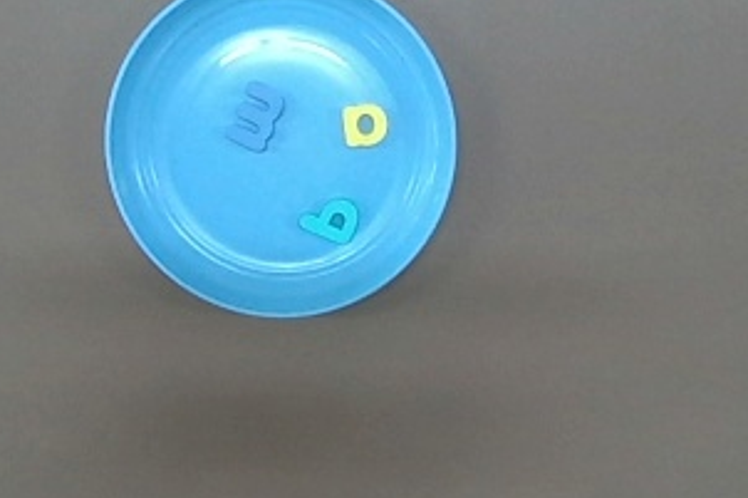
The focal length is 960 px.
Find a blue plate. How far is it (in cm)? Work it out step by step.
Location: (246, 224)
Opposite edges: (105, 143), (456, 143)
Span in the image = 456 - 105 = 351 px
Physical span ≈ 19.8 cm
Depth = focal length · physical span / span in the image = 960 · 19.8 / 351 = 54.2 cm
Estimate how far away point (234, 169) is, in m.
0.56
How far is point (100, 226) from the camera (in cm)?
57.4
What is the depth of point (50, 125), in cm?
56.3
